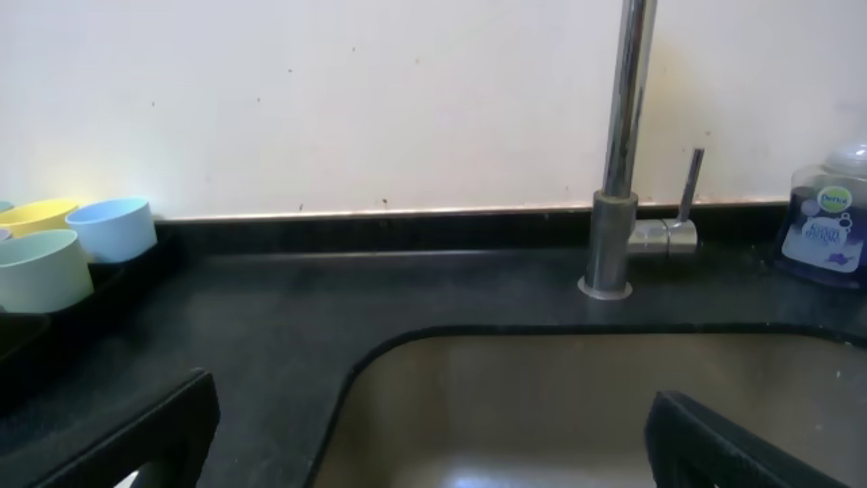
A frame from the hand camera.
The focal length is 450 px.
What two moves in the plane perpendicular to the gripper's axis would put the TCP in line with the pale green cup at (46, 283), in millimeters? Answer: 336mm left / 130mm down
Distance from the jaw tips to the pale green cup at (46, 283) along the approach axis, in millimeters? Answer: 243mm
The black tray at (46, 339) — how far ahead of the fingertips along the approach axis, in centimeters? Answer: 20.0cm
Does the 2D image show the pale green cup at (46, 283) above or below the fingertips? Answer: above
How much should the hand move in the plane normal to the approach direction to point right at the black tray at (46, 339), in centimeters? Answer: 31.2cm left / 15.4cm down
